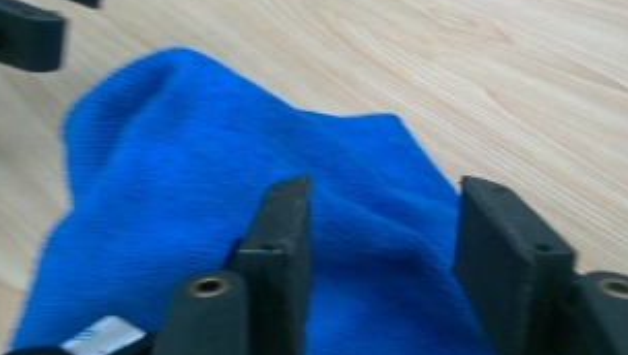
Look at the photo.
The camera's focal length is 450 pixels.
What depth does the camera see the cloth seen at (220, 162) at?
Approximately 0.164m.

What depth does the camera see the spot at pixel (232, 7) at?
Approximately 0.318m.

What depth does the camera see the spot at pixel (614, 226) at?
Approximately 0.177m.

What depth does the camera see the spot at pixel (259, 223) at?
Approximately 0.083m.

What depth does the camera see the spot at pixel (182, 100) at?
Approximately 0.177m.

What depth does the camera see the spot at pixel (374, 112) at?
Approximately 0.235m.

